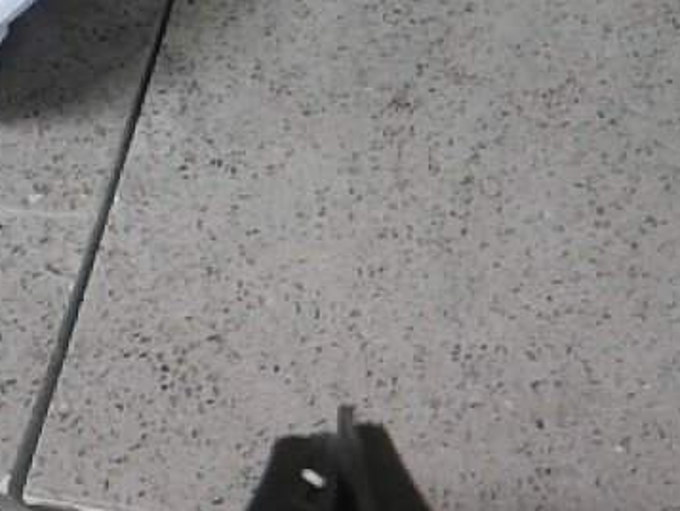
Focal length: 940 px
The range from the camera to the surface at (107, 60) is 31.5 cm.
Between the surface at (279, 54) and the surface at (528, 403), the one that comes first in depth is the surface at (528, 403).
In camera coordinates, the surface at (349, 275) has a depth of 28.4 cm.
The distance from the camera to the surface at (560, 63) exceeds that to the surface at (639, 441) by 5.5 cm.
